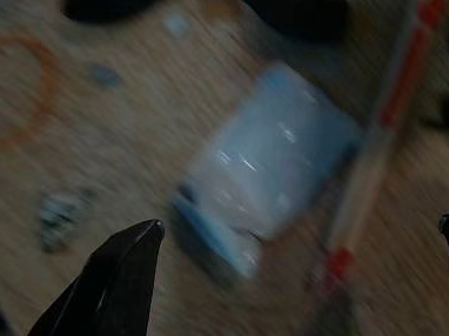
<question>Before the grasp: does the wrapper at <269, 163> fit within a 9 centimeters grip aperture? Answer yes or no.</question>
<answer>yes</answer>
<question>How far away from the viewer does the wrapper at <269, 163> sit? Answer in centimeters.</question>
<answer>15.5 centimeters</answer>
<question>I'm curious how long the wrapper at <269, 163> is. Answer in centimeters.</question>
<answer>6.9 centimeters</answer>
